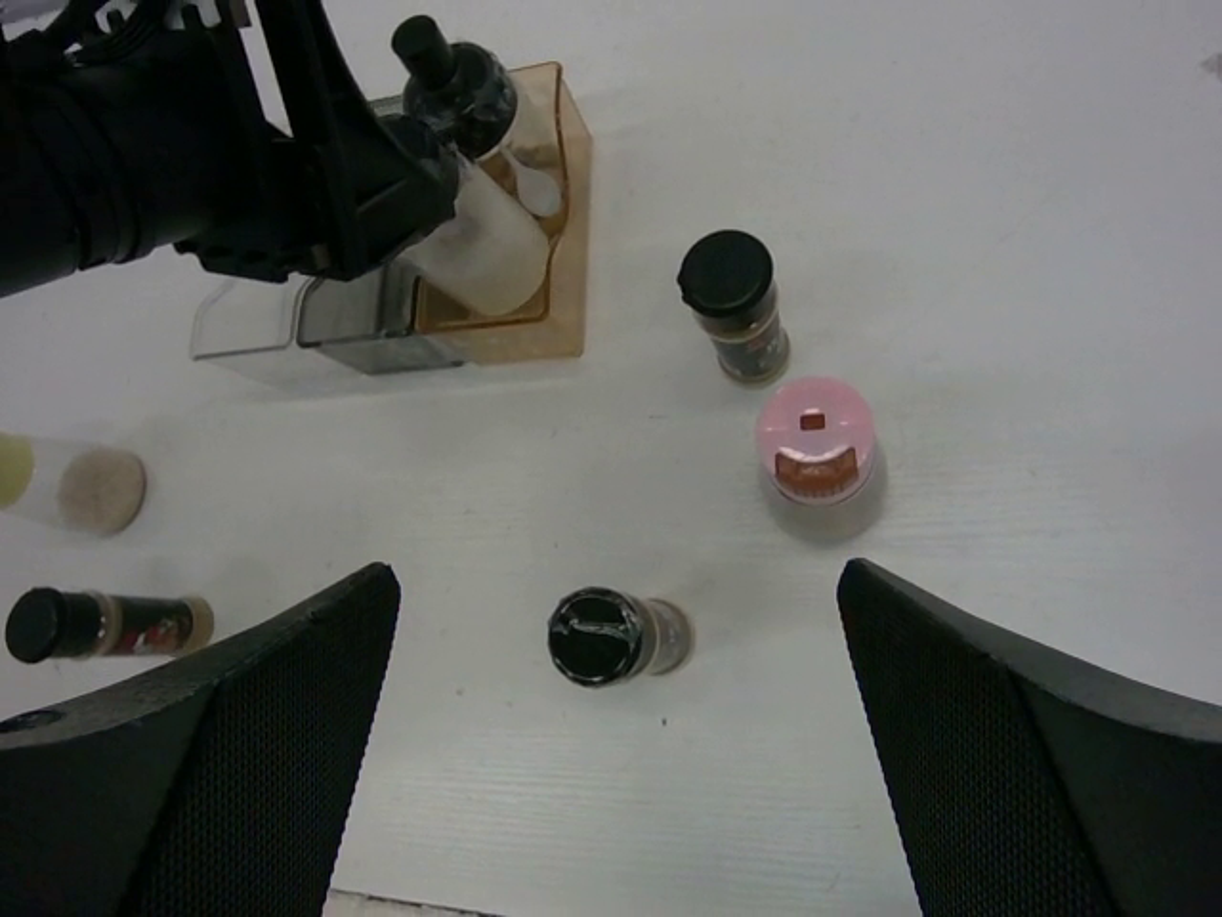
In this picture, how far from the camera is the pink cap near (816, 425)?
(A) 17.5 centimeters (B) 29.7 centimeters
B
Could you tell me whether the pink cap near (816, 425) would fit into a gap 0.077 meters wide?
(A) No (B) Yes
B
